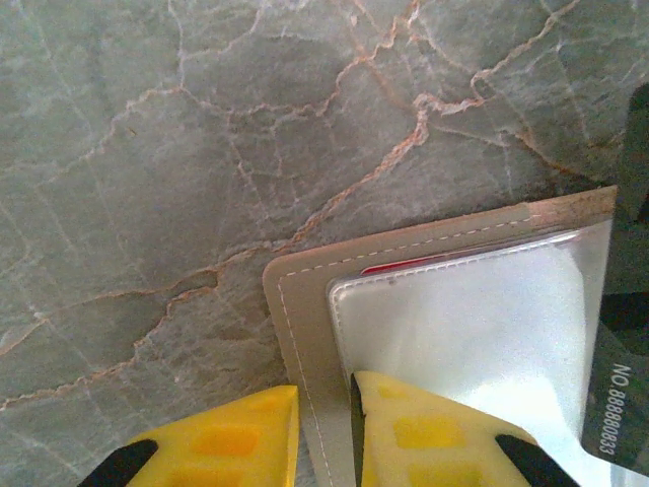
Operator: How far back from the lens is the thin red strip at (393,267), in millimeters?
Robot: 87 mm
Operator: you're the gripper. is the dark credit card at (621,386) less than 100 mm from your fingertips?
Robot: Yes
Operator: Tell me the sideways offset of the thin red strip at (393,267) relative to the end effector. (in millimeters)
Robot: 15 mm to the right
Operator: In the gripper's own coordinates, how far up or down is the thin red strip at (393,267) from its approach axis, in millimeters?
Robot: 29 mm up
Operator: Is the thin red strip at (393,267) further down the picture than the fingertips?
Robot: No
